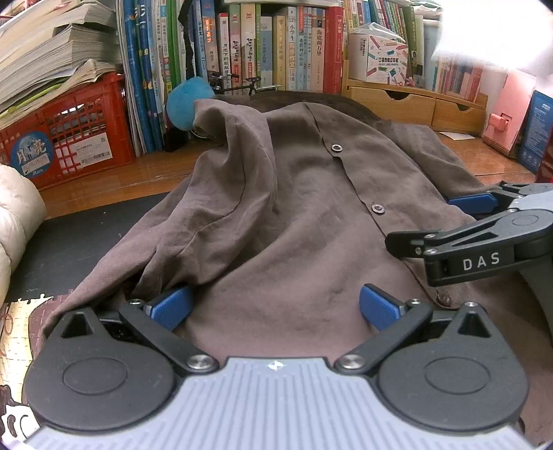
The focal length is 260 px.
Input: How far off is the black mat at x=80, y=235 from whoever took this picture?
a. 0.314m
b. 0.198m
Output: b. 0.198m
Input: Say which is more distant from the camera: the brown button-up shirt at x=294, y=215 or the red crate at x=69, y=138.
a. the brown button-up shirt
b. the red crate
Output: b. the red crate
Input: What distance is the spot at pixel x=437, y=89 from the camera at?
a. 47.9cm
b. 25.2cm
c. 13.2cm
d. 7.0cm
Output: a. 47.9cm
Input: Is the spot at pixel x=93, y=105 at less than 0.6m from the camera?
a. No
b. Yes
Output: b. Yes
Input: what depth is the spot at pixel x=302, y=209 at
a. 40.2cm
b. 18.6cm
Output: b. 18.6cm
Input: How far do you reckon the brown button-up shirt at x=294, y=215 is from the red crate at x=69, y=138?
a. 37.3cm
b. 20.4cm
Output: a. 37.3cm
